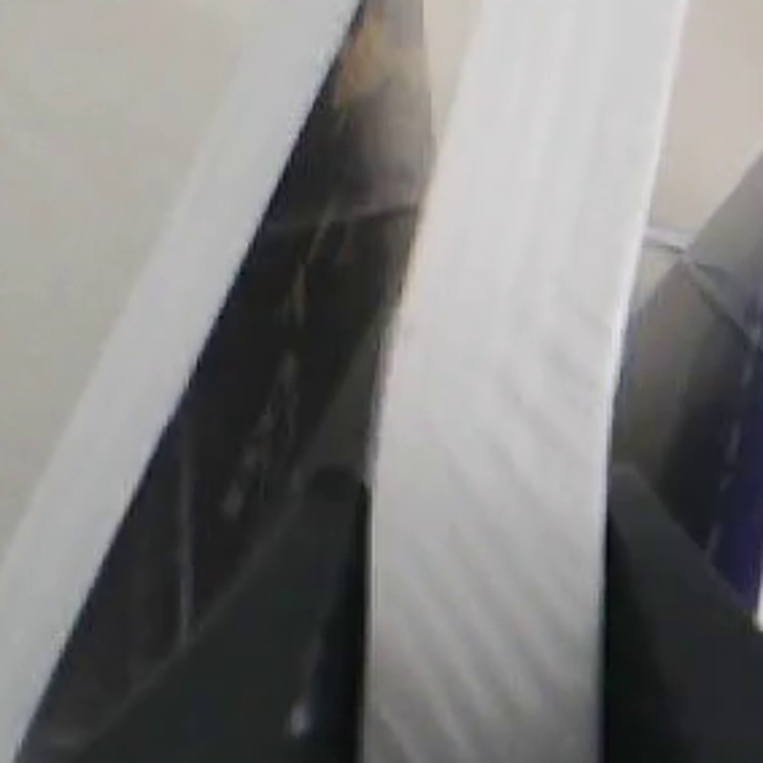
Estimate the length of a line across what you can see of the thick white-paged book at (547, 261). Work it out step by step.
True size ≈ 1.6 cm
Opposite edges: (416, 244), (632, 273)
Apparent size = √((632 − 416)² + (273 − 244)²) = 218 px
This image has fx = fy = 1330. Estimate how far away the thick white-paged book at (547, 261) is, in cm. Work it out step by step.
Depth = focal length × true size ÷ apparent size = 1330 × 1.6 ÷ 218 = 9.8 cm
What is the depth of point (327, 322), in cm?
22.8
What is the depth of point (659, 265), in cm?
38.9
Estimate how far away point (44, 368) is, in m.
0.371
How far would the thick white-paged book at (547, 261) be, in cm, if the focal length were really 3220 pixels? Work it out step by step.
Depth = focal length × true size ÷ apparent size = 3220 × 1.6 ÷ 218 = 23.6 cm
